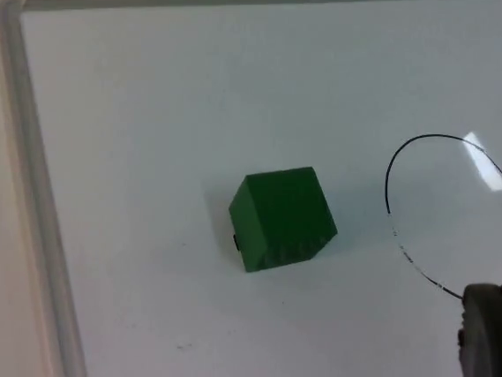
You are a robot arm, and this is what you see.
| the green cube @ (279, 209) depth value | 33.5 cm |
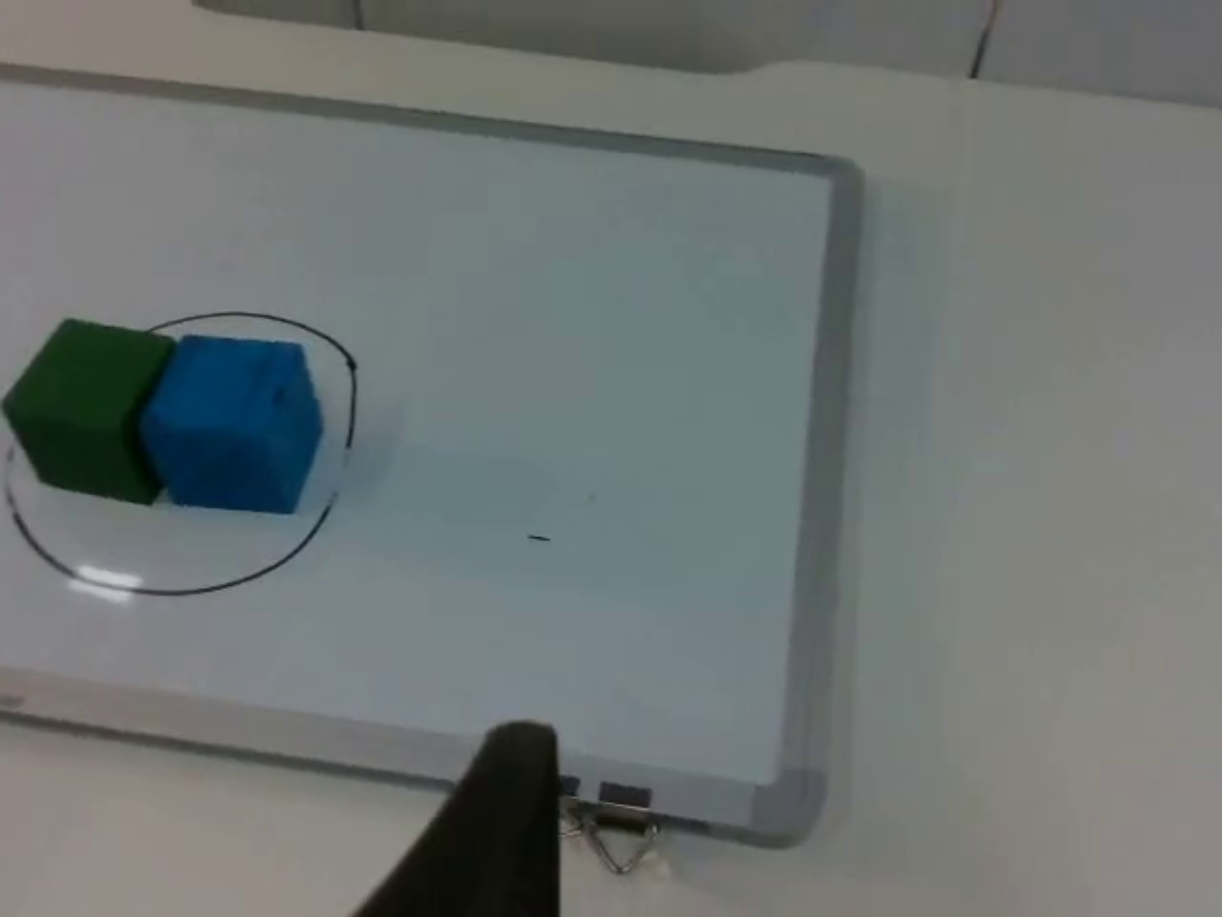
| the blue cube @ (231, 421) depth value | 43.8 cm |
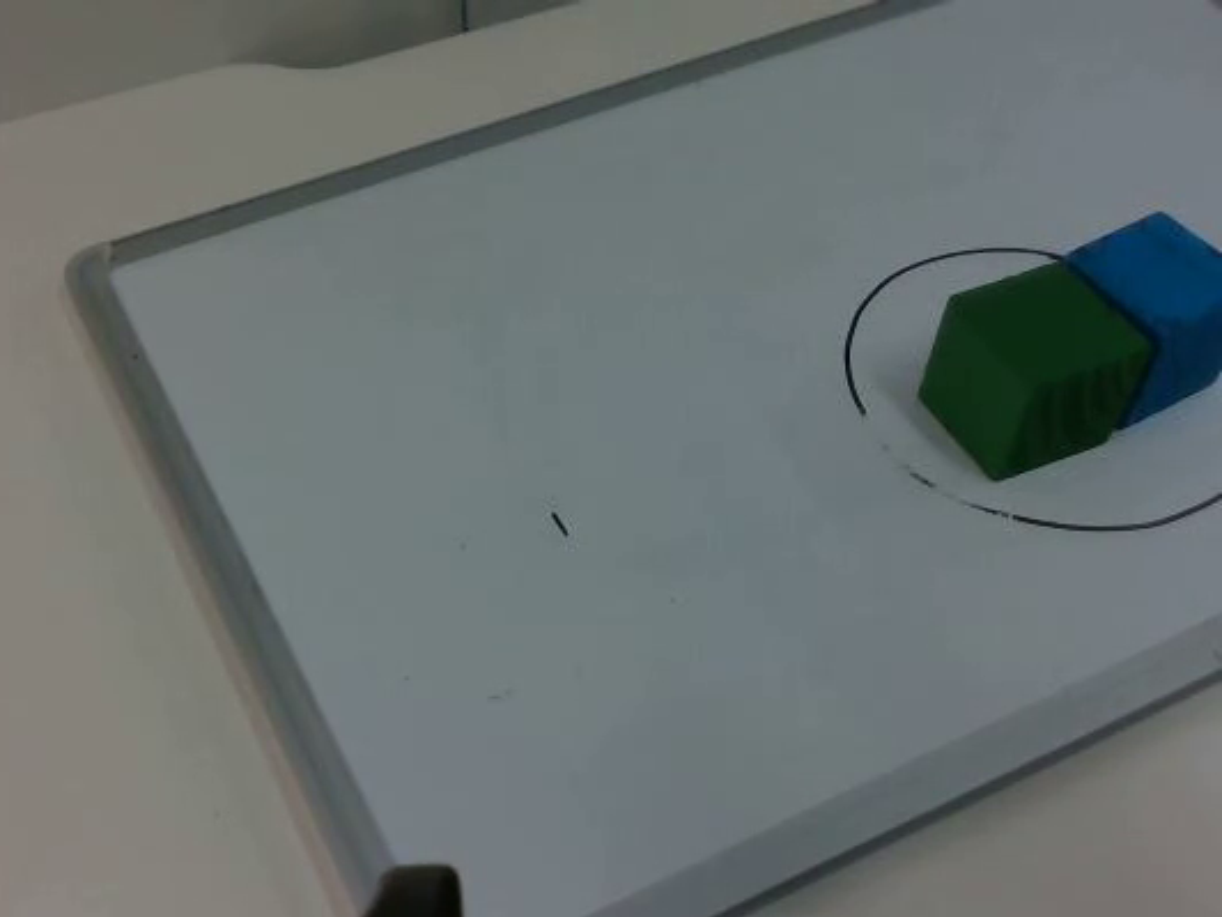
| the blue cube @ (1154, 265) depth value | 50.0 cm |
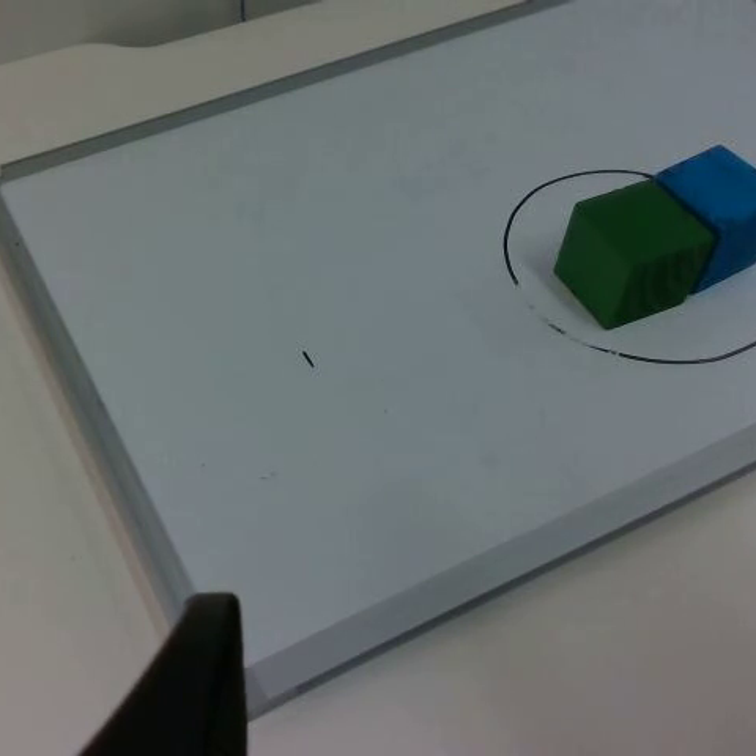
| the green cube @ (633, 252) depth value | 47.2 cm |
